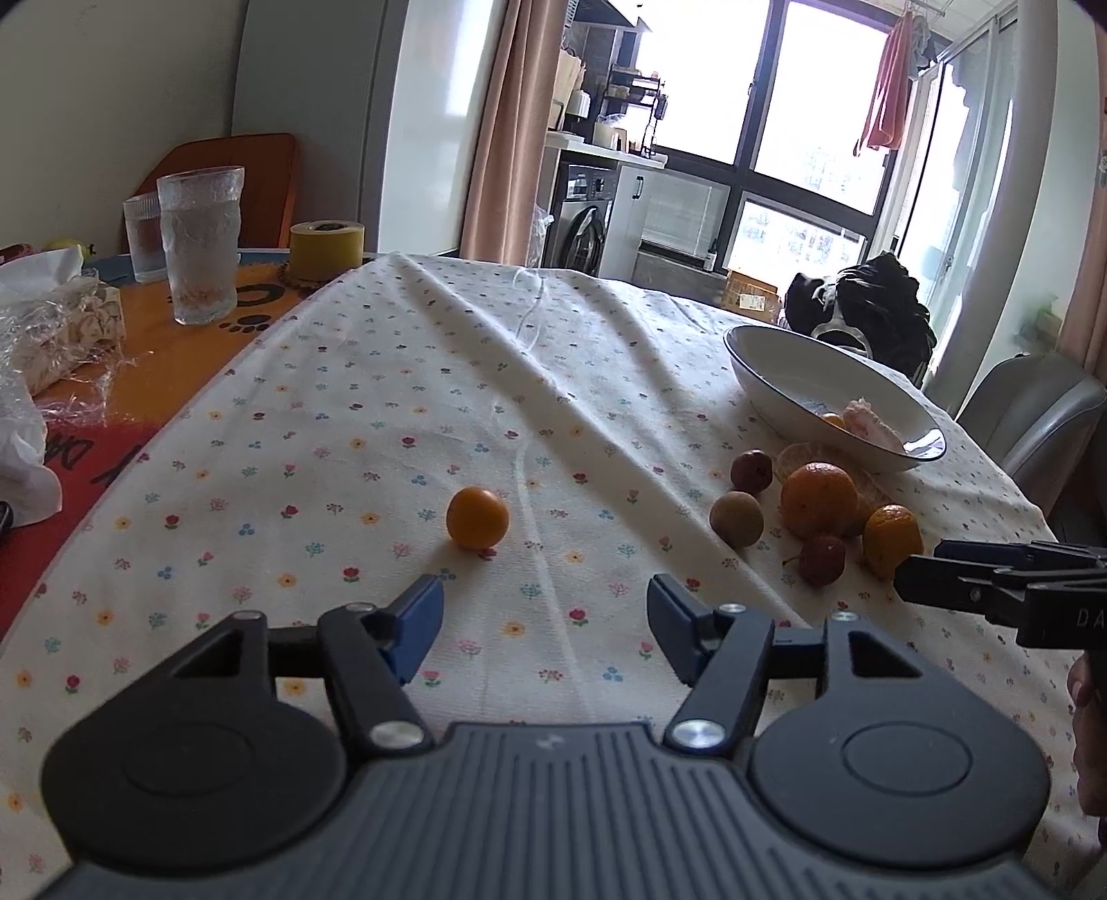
| estimated width of the small lone orange fruit | 0.026 metres. |
| measured depth of the white bowl | 0.425 metres. |
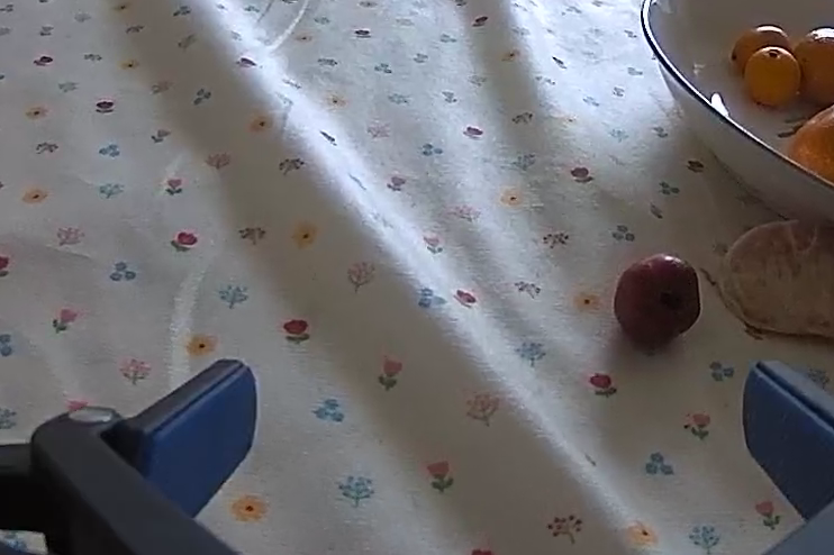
| estimated width of the red fruit | 0.027 metres. |
| measured depth of the red fruit | 0.228 metres. |
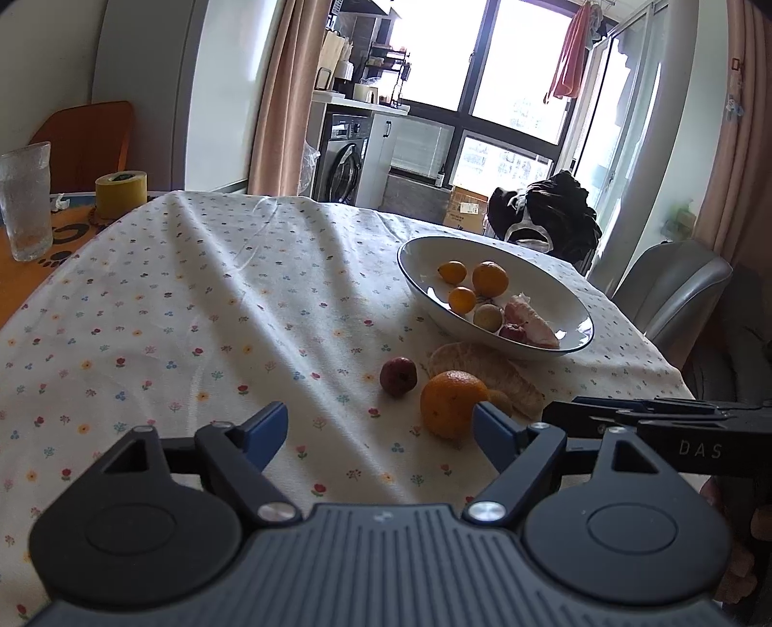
| measured depth of the orange | 0.198 metres. |
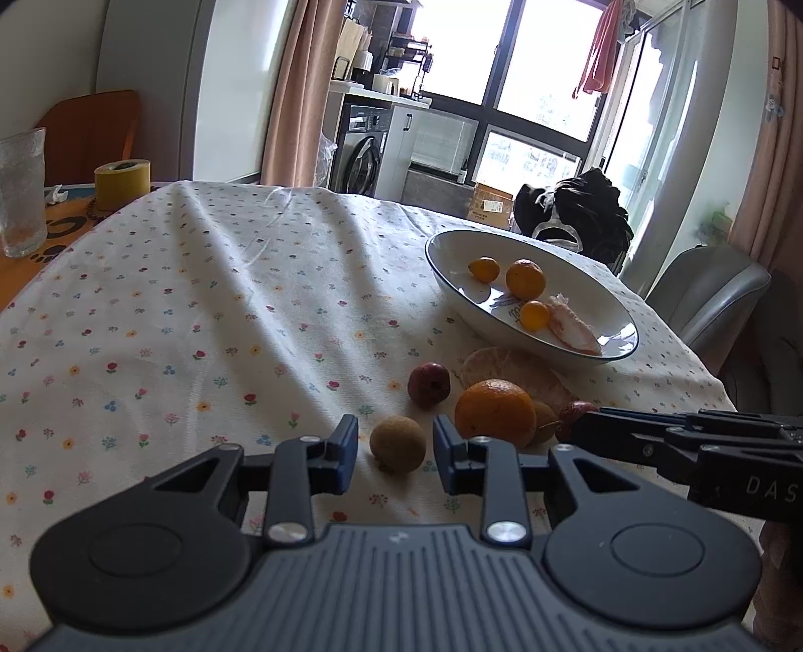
| measured depth of the brown fruit | 0.168 metres. |
